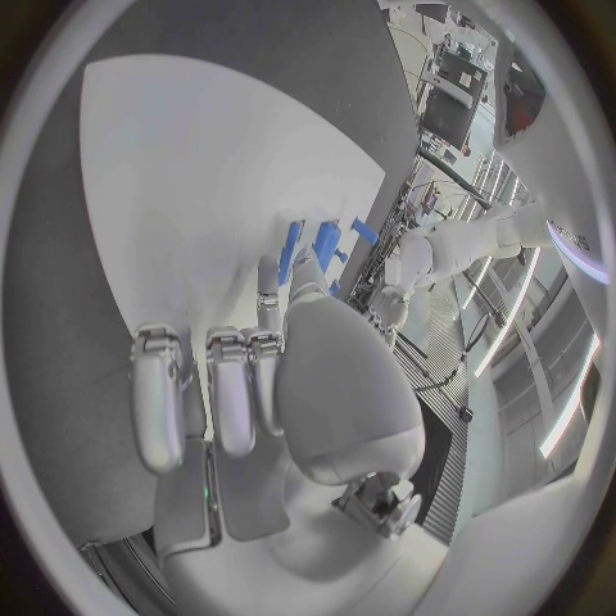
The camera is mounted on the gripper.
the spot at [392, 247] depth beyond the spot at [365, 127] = 587 mm
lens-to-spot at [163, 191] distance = 56 mm
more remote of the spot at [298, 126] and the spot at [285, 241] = the spot at [285, 241]
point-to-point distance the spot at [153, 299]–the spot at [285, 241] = 112 mm
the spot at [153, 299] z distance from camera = 77 mm
